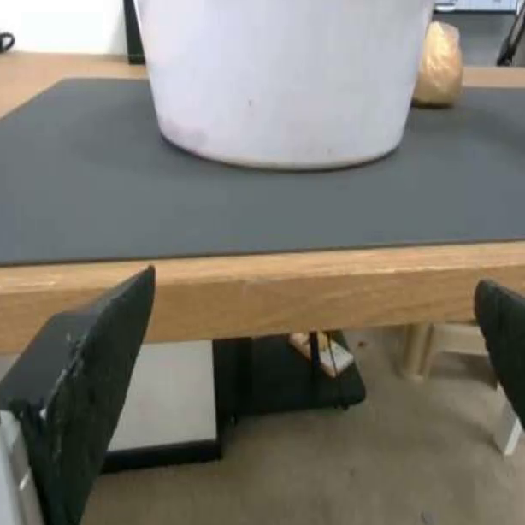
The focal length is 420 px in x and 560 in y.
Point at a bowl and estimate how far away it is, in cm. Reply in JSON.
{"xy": [281, 70], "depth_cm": 24.5}
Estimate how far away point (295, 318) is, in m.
0.20
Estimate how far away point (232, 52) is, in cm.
24.1
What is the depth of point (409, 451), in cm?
117.7
